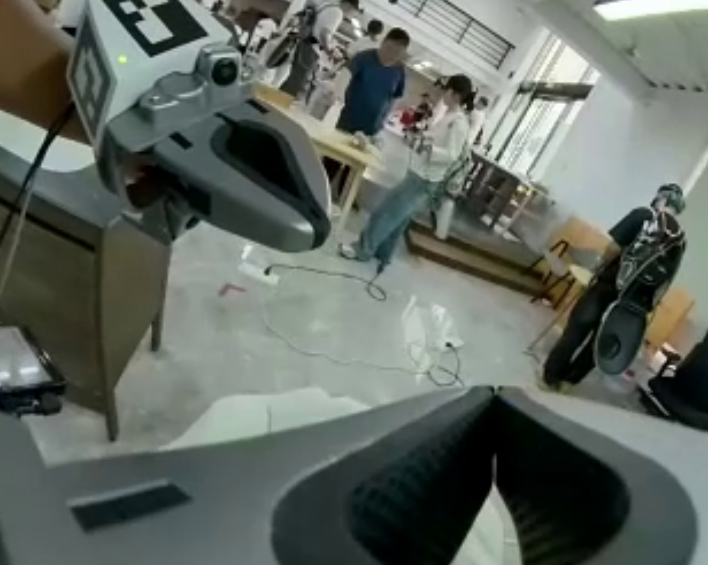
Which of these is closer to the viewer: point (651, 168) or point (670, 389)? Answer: Point (670, 389)
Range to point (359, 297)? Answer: About 2.3 metres
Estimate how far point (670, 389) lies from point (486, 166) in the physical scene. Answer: About 3.3 metres
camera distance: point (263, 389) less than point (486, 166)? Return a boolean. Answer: True
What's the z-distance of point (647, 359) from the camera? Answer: About 2.2 metres
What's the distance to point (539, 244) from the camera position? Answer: About 3.9 metres
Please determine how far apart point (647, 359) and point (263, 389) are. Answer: About 2.8 metres
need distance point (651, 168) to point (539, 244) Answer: About 1.7 metres
